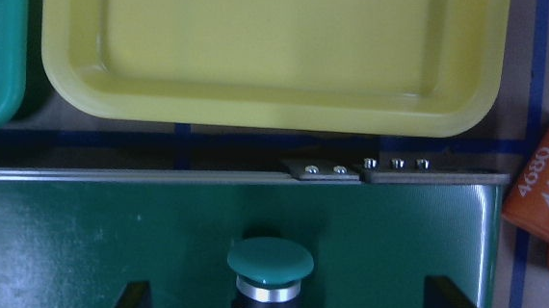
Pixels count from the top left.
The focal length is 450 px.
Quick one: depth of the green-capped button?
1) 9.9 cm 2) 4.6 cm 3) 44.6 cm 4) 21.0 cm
4)
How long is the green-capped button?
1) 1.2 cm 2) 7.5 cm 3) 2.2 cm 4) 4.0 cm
4)
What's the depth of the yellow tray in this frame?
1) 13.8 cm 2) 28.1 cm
2)
